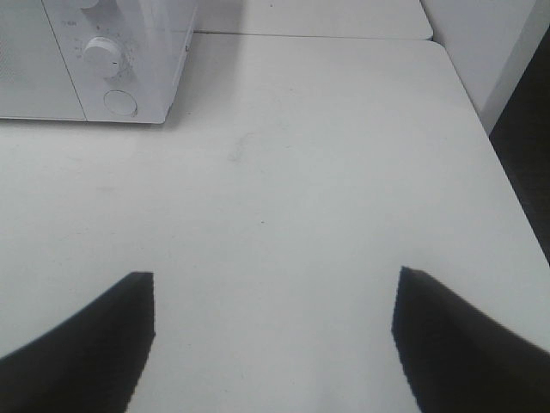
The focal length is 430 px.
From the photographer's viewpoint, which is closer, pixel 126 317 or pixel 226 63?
pixel 126 317

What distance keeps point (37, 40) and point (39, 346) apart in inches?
17.82

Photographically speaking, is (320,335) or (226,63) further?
(226,63)

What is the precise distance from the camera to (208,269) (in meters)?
0.410

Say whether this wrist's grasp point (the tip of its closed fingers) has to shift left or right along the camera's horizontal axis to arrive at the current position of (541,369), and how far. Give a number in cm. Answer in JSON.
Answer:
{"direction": "right", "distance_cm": 4.4}

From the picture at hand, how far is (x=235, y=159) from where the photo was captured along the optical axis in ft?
1.674

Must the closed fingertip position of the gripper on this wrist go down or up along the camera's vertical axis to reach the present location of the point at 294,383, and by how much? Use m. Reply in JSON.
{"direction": "down", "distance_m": 0.123}

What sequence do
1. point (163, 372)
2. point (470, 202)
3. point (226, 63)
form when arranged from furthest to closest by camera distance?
point (226, 63), point (470, 202), point (163, 372)

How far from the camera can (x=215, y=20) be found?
0.728 metres

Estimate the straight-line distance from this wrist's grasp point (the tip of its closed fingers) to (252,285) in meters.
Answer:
0.287

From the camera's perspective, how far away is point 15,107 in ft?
1.665

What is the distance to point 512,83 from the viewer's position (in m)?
0.561

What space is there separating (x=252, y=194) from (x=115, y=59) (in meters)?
0.196

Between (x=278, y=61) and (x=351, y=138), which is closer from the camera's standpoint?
(x=351, y=138)

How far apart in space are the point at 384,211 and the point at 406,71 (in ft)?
0.928

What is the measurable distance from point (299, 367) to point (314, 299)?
0.062 meters

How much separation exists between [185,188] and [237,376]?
8.31 inches

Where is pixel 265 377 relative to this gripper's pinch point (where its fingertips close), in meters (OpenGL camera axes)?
(-0.008, -0.119, -0.226)

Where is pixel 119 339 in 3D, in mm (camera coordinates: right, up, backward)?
(-34, -33, -95)

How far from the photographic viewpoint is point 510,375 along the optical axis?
0.070m

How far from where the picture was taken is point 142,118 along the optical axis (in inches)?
20.28

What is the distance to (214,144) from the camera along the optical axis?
0.527m

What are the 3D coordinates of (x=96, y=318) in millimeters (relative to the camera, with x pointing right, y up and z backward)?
(-37, -26, -89)

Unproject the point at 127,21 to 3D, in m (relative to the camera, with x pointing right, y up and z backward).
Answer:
(-0.144, 0.165, -0.424)

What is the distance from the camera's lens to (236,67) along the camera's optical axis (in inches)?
25.15

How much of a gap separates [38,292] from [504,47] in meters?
0.585

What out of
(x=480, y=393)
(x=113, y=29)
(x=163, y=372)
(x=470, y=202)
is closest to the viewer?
(x=480, y=393)
